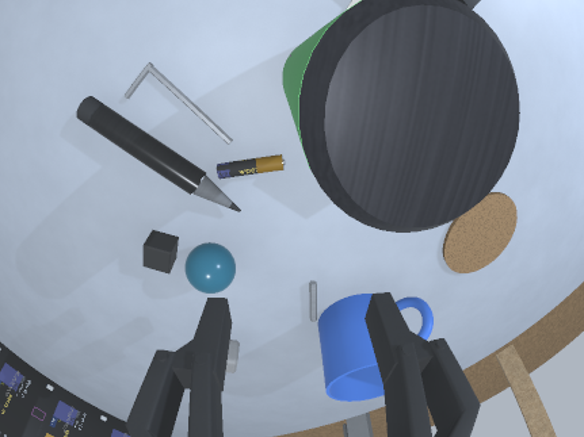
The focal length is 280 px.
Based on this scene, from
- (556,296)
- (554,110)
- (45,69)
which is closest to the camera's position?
(45,69)

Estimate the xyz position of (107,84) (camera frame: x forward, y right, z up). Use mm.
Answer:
(148, -125, 93)

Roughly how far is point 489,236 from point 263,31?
0.261 meters

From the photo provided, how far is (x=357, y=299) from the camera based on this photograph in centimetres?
25.4

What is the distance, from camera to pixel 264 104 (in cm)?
16.7

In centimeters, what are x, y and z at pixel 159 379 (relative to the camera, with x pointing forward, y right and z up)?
(7.8, -4.4, -5.5)

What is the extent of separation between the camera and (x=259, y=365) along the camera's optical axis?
1.064 feet

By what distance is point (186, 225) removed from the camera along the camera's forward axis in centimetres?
21.0

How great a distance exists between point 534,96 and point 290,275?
0.890ft

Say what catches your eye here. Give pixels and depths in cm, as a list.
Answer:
- block (160, 250): 19.4 cm
- marker (151, 152): 16.0 cm
- can (404, 108): 4.4 cm
- ball (210, 268): 18.9 cm
- hex key (178, 95): 15.6 cm
- mug (357, 348): 21.1 cm

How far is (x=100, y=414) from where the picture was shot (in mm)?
478

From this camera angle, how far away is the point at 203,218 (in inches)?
8.19

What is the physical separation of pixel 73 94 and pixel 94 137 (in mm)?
38

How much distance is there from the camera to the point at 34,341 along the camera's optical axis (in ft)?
1.066

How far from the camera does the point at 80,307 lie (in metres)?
0.265

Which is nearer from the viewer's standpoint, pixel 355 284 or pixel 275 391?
pixel 355 284

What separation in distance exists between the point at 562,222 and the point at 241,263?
38.0 cm

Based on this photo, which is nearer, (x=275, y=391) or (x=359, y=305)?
(x=359, y=305)
